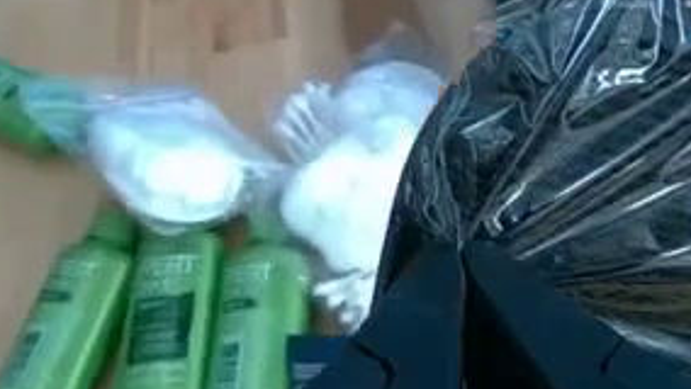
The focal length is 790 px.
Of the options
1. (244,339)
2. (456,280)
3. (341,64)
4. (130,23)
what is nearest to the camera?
(456,280)

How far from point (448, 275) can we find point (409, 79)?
290 mm

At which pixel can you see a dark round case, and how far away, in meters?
[621, 147], 0.130 meters

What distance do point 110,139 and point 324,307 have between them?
0.116 metres

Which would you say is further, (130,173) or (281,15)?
(281,15)

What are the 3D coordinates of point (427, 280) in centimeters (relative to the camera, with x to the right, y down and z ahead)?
(0.9, 1.0, 9.0)

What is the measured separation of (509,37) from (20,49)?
40.6 centimetres

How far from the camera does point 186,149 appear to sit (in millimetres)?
348

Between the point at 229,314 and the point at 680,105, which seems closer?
the point at 680,105

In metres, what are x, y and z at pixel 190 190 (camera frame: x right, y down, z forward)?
(-0.064, -0.002, 0.340)

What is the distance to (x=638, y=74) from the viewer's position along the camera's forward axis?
136mm

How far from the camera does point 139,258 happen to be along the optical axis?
0.353m

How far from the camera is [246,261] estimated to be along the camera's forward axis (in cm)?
33.8

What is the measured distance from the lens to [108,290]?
0.350m

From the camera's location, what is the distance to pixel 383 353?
0.072m

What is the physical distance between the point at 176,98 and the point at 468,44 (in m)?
0.152

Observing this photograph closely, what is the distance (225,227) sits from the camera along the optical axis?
1.174ft

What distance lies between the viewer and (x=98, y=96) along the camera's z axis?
368 millimetres
